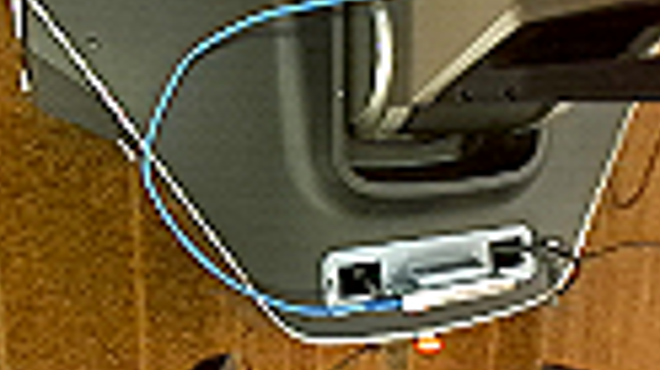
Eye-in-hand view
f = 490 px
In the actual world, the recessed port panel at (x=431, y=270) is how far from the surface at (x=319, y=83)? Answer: Roughly 200mm in a straight line.
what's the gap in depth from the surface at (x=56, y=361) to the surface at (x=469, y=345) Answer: The surface at (x=469, y=345) is 268mm farther back.
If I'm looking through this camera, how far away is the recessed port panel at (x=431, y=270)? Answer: Depth: 451mm.
